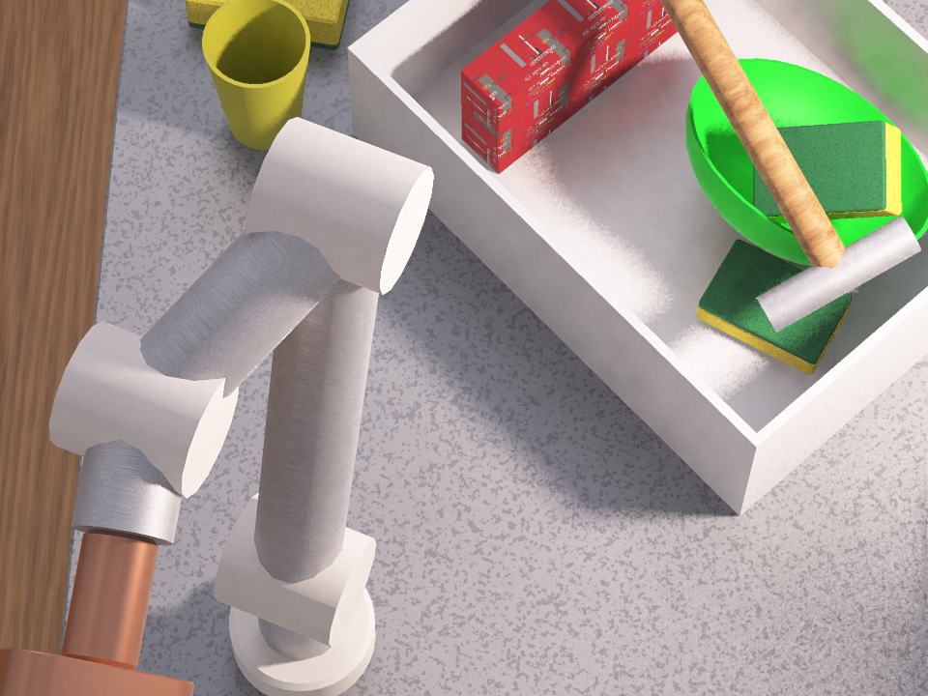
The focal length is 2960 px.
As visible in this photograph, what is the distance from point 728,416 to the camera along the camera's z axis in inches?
75.33

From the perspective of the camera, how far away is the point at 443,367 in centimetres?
205.8

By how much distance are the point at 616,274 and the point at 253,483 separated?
29.7 cm

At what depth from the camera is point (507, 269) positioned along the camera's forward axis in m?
2.06

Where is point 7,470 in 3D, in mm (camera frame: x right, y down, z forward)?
(-452, 121, 2927)

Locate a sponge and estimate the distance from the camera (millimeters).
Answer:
(750, 320), 2045 millimeters

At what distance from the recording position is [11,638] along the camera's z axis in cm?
285.3

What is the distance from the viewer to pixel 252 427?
6.687 ft

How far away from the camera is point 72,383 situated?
158.3 cm

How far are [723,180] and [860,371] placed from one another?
0.16m

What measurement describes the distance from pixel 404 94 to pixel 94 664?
1.926ft

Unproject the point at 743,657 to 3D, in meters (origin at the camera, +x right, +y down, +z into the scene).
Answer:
(0.186, 0.206, 1.970)

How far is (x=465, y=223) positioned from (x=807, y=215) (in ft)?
0.83

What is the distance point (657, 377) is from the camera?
196.5cm

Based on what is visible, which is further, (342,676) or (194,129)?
(194,129)

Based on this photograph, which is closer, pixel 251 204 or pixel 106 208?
pixel 251 204

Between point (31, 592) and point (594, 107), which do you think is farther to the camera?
point (31, 592)

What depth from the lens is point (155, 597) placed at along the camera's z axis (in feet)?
6.51
